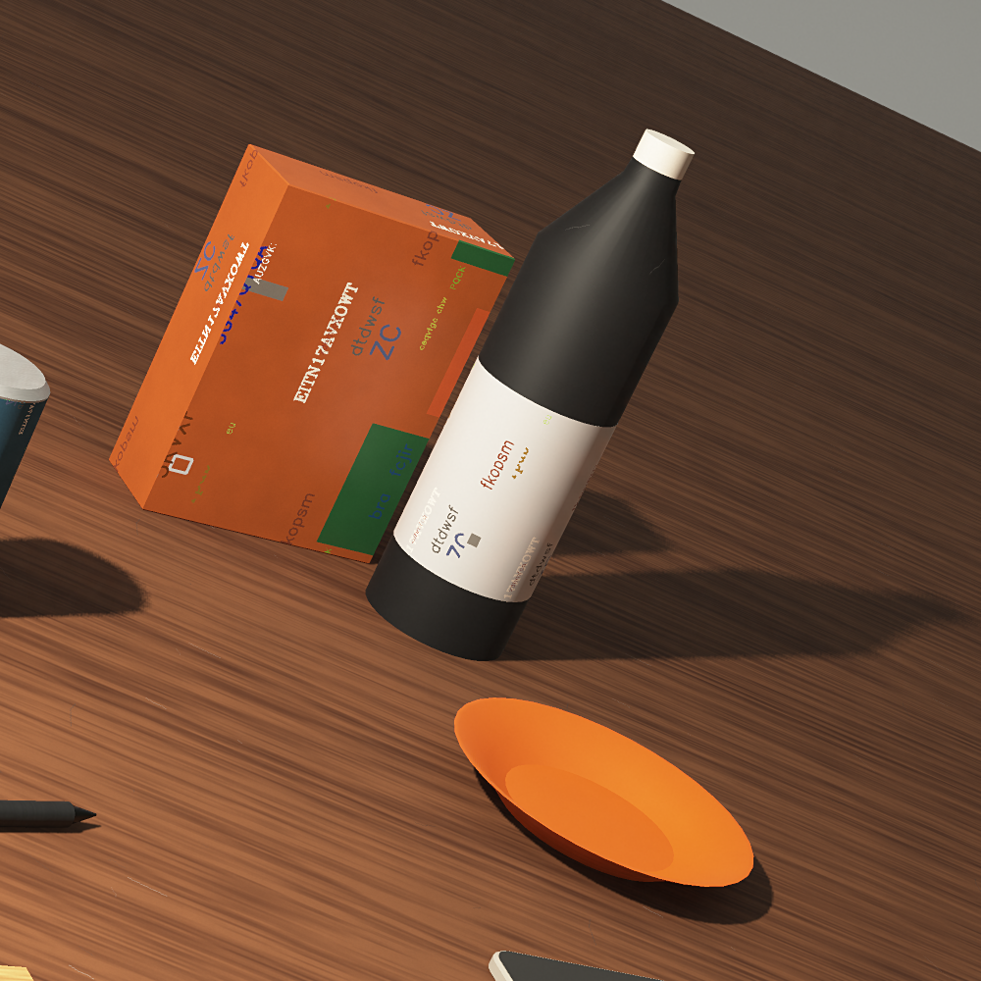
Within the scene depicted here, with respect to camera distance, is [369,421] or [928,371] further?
[928,371]

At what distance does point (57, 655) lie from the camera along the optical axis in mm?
1270

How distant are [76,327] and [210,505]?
284mm

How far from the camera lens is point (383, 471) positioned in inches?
61.27

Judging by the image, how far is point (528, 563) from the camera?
1501 mm

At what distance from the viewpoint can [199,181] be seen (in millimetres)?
2272

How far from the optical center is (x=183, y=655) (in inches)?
52.65

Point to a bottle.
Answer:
(537, 412)

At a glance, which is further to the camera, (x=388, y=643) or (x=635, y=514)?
(x=635, y=514)

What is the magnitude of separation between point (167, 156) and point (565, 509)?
0.92 metres

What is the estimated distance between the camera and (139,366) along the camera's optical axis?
1.73 metres

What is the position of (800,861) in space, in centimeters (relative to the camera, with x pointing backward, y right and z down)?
(-145.9, 17.1, 20.4)

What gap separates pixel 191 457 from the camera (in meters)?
1.50

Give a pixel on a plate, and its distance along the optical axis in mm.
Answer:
(601, 796), 1405 mm

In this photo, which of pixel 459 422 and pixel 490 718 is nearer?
pixel 490 718

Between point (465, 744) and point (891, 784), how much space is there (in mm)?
405

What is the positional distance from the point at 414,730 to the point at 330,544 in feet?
0.69

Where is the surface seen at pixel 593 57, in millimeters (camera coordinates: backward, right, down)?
(-4223, 165, -690)

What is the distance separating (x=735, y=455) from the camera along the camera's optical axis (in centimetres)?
223.8
